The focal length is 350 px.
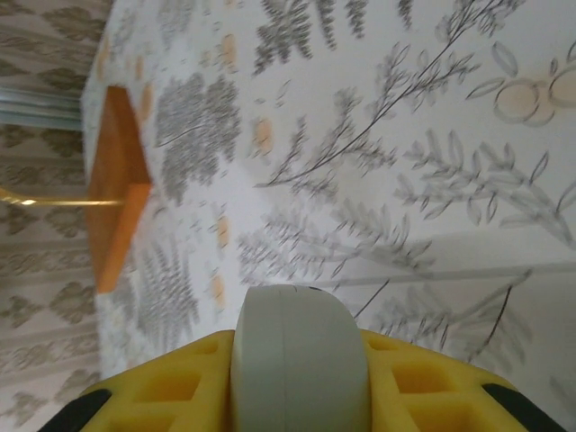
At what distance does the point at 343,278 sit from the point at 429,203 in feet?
0.14

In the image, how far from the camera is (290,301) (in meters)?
0.08

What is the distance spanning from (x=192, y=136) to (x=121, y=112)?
0.14 metres

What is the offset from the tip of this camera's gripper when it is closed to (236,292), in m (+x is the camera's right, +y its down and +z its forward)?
(-0.030, 0.006, 0.095)

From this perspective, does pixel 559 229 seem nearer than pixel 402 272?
Yes

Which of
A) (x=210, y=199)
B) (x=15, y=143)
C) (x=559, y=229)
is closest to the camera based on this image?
(x=559, y=229)

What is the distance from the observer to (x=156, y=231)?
28.9cm

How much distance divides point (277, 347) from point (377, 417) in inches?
0.89

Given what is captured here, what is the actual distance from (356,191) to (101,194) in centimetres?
34.0

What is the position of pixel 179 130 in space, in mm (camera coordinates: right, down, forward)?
(-77, -59, 242)

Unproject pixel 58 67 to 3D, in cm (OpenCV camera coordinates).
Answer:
(-33.8, -21.6, 50.7)

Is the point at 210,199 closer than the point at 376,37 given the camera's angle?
No

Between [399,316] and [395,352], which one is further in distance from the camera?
[399,316]

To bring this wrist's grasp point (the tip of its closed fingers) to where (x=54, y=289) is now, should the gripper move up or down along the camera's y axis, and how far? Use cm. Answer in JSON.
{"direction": "down", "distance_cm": 8.4}

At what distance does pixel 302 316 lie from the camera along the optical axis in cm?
7.6

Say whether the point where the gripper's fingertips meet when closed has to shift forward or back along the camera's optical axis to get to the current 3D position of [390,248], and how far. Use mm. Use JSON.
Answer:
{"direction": "forward", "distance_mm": 17}

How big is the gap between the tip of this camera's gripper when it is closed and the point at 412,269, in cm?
4.2

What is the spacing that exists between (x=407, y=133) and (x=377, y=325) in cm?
6.2

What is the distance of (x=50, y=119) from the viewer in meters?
0.59

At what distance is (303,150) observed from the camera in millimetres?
141

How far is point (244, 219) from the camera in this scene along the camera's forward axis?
178 mm

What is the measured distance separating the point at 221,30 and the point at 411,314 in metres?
0.17

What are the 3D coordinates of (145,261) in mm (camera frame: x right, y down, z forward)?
(-131, 41, 315)

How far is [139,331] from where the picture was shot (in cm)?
34.0

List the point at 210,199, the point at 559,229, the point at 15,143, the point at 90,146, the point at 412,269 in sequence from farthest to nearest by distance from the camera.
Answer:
the point at 15,143, the point at 90,146, the point at 210,199, the point at 412,269, the point at 559,229

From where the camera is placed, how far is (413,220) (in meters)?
0.10

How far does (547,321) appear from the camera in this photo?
3.08 inches
